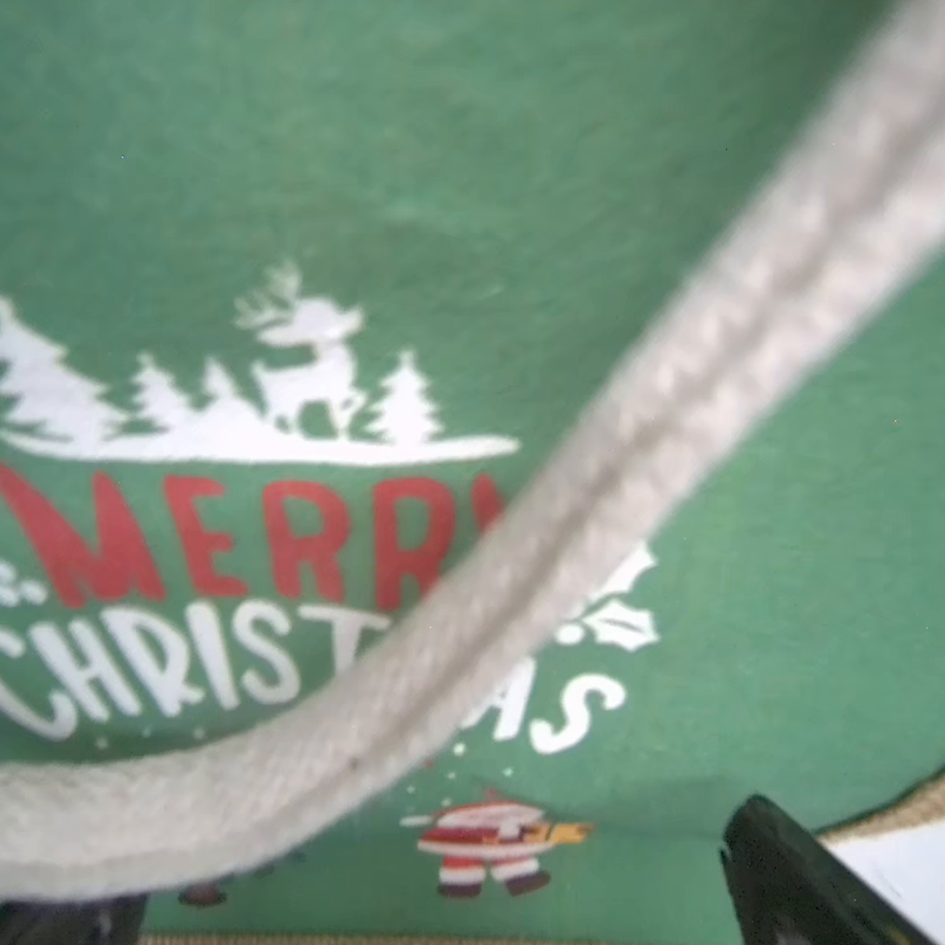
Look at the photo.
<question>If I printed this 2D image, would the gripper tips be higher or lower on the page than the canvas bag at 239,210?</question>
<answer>Lower.</answer>
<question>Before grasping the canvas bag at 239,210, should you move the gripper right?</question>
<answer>No.</answer>
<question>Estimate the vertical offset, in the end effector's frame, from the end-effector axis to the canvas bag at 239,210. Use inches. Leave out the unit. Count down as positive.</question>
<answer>-3.4</answer>
